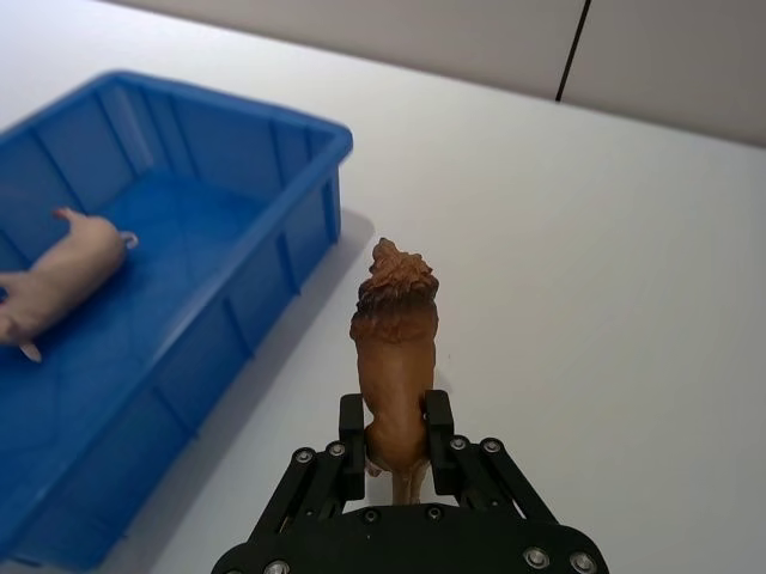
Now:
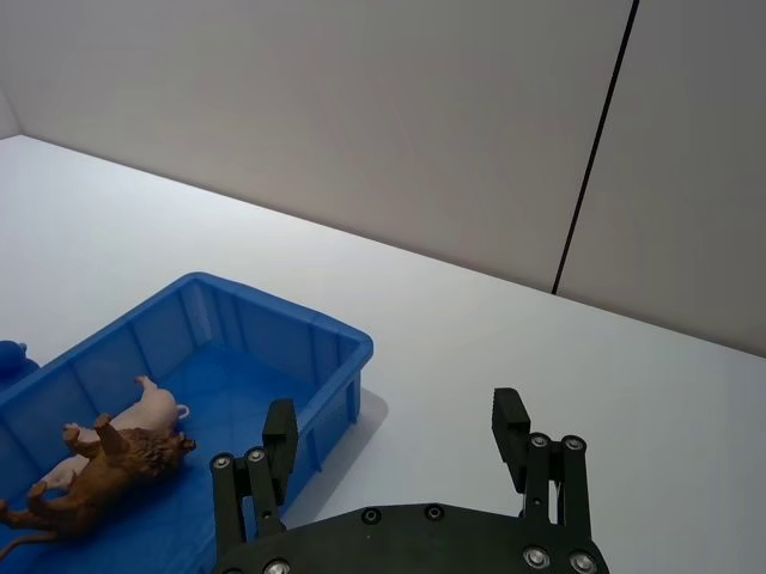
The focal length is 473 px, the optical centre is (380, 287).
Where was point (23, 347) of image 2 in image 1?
out of view
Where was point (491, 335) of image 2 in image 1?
[487, 147]
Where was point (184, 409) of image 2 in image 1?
[131, 237]
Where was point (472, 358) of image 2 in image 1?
[467, 171]
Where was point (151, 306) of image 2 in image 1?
[60, 111]
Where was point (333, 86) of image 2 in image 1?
out of view
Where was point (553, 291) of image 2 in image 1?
[557, 97]
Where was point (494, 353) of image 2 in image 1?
[493, 165]
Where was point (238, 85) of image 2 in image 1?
out of view
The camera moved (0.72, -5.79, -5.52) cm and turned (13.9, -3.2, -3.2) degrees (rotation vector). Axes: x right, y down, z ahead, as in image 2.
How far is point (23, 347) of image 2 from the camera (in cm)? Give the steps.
In image 1: out of view, so can't triangulate
Depth ≈ 37.1 cm
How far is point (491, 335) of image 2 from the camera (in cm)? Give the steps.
In image 1: (487, 147)
Lens distortion: small
Without the rotation = (487, 147) rotated by (-13.9, 3.2, 3.2) degrees = (515, 271)
Parallax in y = 271 − 335 = -64 px
Pixels from centre = 271 − 287 = -16 px
Depth = (focal length × move down − pixels from centre × move ahead) ÷ parallax = (473 × (-5.79) − (-16) × (-5.52)) ÷ (-64) = (-2738.67 − 88.32) ÷ (-64) = -2826.99 ÷ (-64) = 44.2 cm
